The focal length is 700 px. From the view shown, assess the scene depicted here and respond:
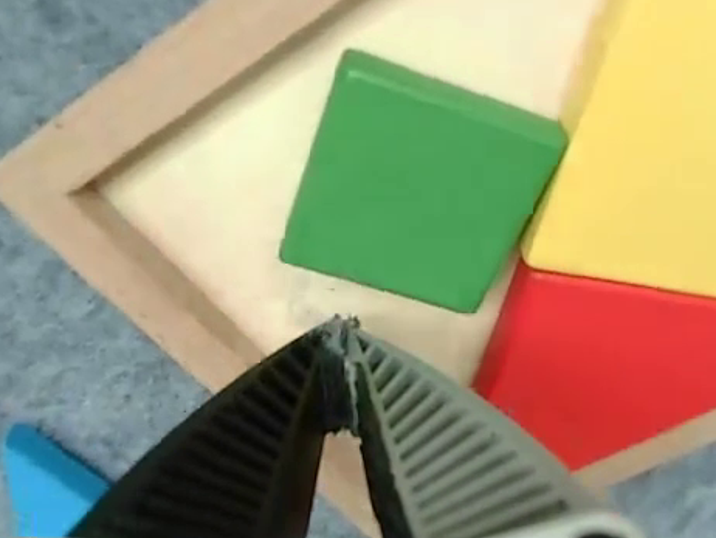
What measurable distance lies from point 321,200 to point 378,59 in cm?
2.3

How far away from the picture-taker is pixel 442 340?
0.13 m

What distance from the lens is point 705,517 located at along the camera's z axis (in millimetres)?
166

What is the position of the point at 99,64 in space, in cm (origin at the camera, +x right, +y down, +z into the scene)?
(-3.9, -3.1, 10.7)

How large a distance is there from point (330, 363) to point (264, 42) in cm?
5.4

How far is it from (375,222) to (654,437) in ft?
0.25

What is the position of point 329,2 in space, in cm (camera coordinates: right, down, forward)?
(-0.4, -3.5, 9.2)

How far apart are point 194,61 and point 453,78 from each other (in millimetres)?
38

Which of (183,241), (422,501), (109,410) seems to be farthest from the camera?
(109,410)

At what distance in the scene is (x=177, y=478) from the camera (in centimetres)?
9.2

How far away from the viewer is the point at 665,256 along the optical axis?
11.3cm

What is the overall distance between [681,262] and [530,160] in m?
0.03

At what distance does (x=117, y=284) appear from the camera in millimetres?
120

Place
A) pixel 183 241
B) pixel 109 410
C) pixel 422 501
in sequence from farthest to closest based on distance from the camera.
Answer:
pixel 109 410 → pixel 183 241 → pixel 422 501

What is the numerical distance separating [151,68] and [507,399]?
0.09 m

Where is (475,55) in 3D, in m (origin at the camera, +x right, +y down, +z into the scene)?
(0.017, -0.032, 0.102)

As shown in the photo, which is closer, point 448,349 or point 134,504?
point 134,504

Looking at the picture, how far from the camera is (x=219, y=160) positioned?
0.11m

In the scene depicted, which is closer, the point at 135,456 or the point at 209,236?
the point at 209,236

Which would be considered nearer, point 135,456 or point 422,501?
point 422,501

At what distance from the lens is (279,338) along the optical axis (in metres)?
0.13

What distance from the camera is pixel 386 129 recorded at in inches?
4.00

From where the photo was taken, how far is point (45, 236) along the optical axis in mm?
115
